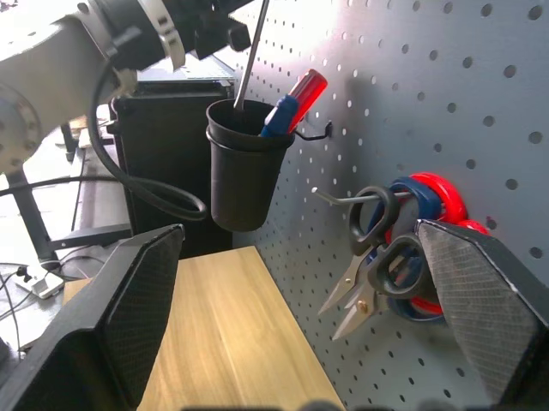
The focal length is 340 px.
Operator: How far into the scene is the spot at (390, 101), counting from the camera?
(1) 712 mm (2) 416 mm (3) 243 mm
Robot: 3
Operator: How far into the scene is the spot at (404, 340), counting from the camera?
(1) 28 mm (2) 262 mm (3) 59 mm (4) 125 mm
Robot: 2
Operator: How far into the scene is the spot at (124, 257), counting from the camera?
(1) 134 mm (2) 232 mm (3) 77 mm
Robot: 3
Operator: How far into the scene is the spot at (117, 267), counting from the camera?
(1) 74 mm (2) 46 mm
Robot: 1
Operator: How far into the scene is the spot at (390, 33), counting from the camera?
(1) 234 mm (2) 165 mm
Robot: 1
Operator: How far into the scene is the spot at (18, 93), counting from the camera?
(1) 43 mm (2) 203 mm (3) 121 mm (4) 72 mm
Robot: 2
